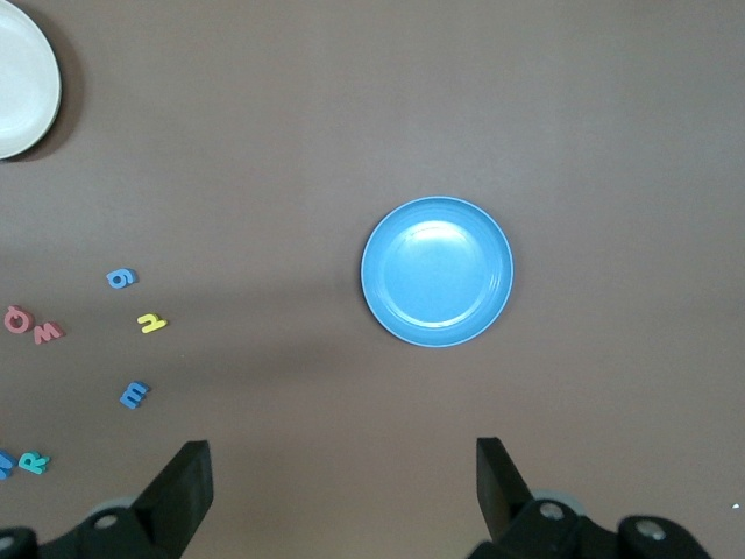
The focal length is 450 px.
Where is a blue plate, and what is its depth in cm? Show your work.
Location: (437, 271)
Edge pixels: (361, 272), (513, 272)
Apparent size = 513 − 361 = 152 px
True size ≈ 19.7 cm
Distance from the camera = focal length × true size ÷ apparent size = 450 × 19.7 ÷ 152 = 58.3 cm
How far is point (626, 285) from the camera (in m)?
0.608
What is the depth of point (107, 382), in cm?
62.4
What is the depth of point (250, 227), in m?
0.598
